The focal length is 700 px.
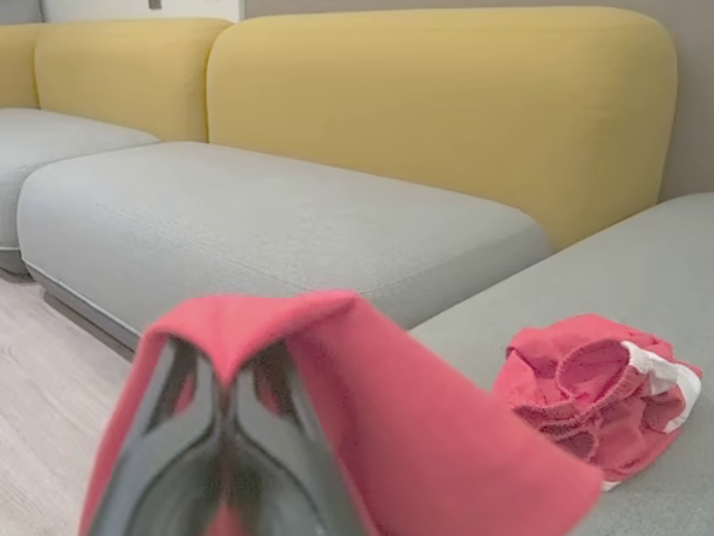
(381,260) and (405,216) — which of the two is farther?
(405,216)

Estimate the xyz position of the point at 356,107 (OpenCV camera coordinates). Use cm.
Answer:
(-0.5, -36.4, 156.9)

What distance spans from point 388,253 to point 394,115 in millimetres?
554

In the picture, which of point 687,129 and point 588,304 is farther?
point 687,129

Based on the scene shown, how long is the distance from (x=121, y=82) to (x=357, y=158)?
40.91 inches

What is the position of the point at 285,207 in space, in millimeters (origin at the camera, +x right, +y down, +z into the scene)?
(-125, -106, 1195)

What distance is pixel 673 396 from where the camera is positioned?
0.571 m

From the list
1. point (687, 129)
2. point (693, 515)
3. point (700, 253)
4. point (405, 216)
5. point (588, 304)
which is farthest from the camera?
point (687, 129)

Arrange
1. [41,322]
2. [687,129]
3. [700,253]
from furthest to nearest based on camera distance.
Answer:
1. [41,322]
2. [687,129]
3. [700,253]

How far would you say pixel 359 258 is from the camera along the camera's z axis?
1.011 metres

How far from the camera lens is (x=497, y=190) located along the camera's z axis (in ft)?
4.488

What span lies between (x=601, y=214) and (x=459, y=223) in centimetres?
28.5

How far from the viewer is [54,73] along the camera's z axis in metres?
2.517

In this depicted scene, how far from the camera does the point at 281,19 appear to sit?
1776 millimetres

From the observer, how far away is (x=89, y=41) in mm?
2296

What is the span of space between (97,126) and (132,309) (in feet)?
3.297

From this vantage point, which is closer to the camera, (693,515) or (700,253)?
(693,515)

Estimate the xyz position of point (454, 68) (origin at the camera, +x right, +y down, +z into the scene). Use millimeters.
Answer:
(184, -389, 1380)

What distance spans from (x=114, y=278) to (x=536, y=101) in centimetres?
84.9

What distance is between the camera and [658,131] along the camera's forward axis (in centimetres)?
131.7

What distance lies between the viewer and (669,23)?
134.0 centimetres

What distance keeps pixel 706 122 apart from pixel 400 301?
2.435 feet

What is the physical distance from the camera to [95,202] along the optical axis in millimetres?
1364
